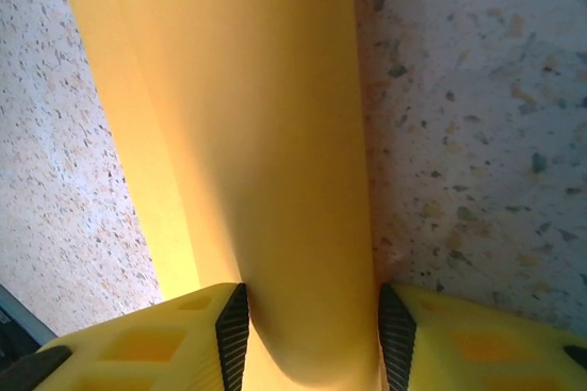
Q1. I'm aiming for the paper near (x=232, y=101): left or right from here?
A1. left

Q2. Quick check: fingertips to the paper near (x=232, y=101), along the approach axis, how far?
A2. about 1.3 cm

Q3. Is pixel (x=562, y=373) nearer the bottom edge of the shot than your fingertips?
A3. yes

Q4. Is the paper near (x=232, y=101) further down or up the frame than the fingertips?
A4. up

